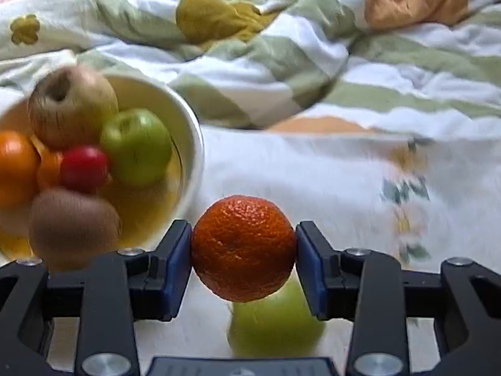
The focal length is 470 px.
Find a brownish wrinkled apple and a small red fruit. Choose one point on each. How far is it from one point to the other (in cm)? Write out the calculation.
Brownish wrinkled apple: at (73, 107), depth ≈ 31.9 cm
Small red fruit: at (84, 169), depth ≈ 29.1 cm
Gap across the image ≈ 4.5 cm
Depth gap = 31.9 − 29.1 = 2.8 cm
Straight-line distance = √(gap across the image² + depth gap²) = √(4.5² + 2.8²) = 5.3 cm
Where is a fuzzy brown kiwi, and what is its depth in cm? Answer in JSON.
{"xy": [74, 222], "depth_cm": 27.2}
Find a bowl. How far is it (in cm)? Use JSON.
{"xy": [189, 138], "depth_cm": 33.2}
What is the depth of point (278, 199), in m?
0.328
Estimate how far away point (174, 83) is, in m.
0.596
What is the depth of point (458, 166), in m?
0.325
